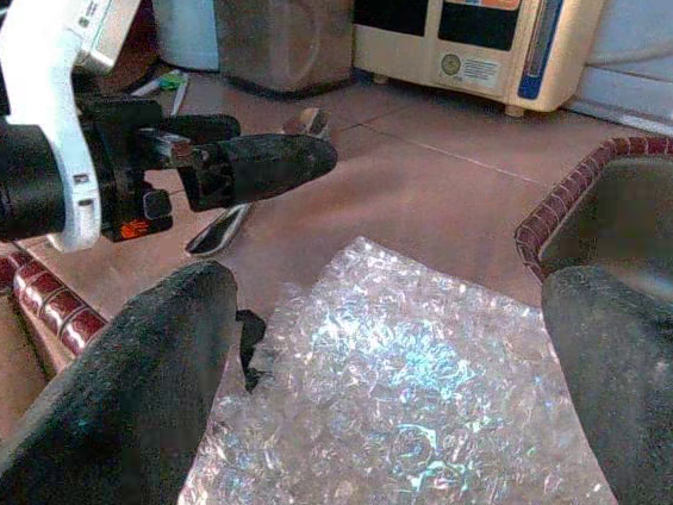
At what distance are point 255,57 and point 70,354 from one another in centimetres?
33.6

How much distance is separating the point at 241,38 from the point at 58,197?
33.4cm

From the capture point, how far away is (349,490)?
5.11 inches

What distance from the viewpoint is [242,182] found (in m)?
0.207

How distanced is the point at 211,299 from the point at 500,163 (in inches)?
13.05

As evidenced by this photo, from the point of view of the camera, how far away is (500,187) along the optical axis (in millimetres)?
340

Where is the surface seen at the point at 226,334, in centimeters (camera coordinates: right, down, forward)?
(-2.2, 1.7, 9.8)

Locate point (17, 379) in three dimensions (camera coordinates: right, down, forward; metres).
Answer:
(-0.171, 0.068, 0.260)

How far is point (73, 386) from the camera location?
0.061 meters

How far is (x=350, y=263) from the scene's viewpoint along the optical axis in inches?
6.13

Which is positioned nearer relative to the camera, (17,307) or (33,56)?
(33,56)

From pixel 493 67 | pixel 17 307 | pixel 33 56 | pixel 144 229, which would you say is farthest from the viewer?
pixel 493 67

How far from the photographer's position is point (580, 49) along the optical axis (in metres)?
0.429

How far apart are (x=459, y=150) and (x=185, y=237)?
9.23 inches

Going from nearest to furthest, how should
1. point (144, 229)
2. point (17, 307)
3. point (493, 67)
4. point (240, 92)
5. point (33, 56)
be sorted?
point (33, 56)
point (144, 229)
point (17, 307)
point (493, 67)
point (240, 92)

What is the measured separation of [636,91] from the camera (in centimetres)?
50.1

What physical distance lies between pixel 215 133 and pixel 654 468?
8.99 inches

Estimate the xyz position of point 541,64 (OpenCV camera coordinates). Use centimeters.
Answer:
(17.6, -16.1, 40.4)

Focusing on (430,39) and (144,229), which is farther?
(430,39)

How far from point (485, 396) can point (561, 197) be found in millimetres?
250

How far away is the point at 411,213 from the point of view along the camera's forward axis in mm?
300

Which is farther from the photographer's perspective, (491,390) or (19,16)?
(19,16)

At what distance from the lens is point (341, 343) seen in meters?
0.150
